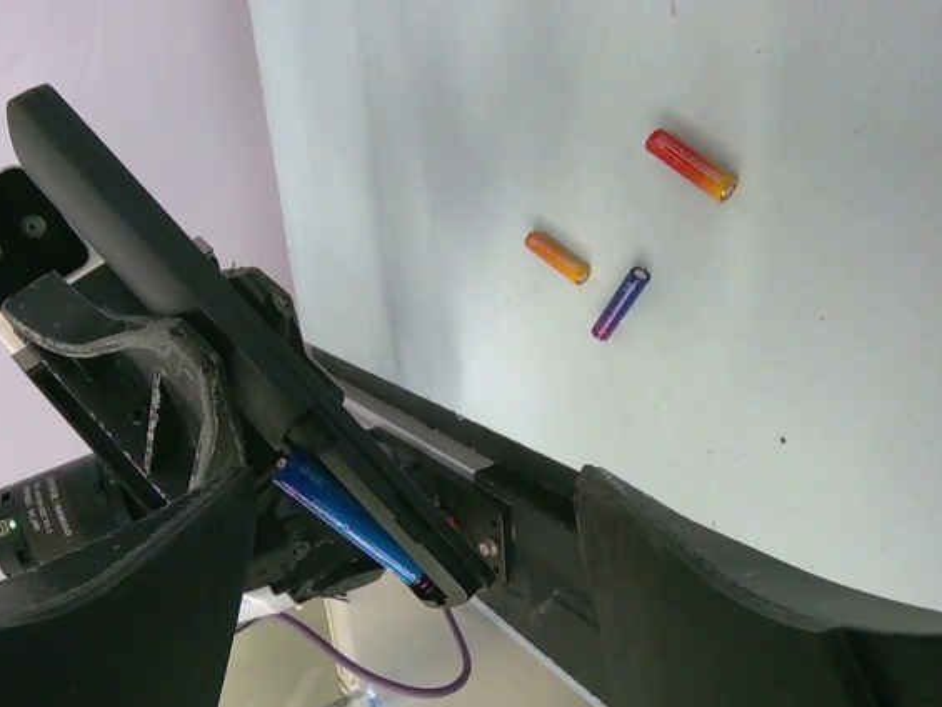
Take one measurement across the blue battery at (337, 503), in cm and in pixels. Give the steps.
True size ~ 4.2 cm
Opposite edges: (280, 459), (422, 570)
Size in pixels = sqrt((422 - 280)**2 + (570 - 459)**2) = 180 px
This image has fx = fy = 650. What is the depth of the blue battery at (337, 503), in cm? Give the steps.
Depth = focal length * true size / size in pixels = 650 * 4.2 / 180 = 15.2 cm
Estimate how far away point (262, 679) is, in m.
1.00
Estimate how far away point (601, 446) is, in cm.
36.8
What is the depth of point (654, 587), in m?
0.10
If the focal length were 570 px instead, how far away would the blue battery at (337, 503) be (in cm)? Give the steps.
Depth = focal length * true size / size in pixels = 570 * 4.2 / 180 = 13.3 cm
